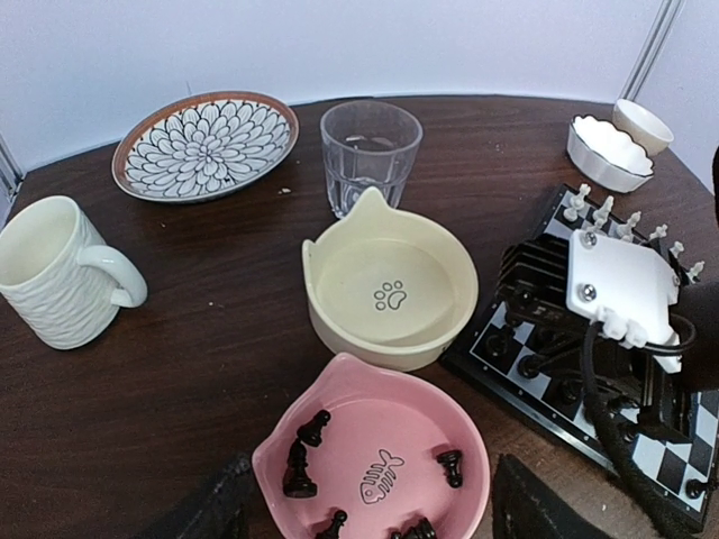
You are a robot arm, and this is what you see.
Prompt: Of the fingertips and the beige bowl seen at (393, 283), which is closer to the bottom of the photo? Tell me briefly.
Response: The fingertips are nearer the bottom of the photo than the beige bowl seen at (393, 283).

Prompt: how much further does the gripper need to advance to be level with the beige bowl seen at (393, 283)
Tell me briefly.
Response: Looks like 21.0 cm.

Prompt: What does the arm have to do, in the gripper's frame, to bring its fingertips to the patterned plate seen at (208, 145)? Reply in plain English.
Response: Roughly 19.0 cm to the left, 6.8 cm up and 35.3 cm forward.

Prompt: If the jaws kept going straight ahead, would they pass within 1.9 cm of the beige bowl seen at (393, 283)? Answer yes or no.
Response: no

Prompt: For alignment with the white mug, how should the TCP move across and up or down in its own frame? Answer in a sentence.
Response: 21.5 cm to the left and 0.1 cm up should do it.

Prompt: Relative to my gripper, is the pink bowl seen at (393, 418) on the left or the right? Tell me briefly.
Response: The pink bowl seen at (393, 418)? right.

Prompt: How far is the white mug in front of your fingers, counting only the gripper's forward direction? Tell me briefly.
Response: Approximately 12.2 cm.

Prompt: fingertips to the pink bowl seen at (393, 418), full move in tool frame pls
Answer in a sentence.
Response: Using the gripper's own axes, the move from the fingertips to the pink bowl seen at (393, 418) is 1.3 cm to the right, 9.4 cm down and 11.7 cm forward.

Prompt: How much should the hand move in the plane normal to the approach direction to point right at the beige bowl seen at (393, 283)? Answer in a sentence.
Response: The in-plane displacement from the gripper axis to the beige bowl seen at (393, 283) amounts to 1.6 cm to the right and 3.9 cm down.

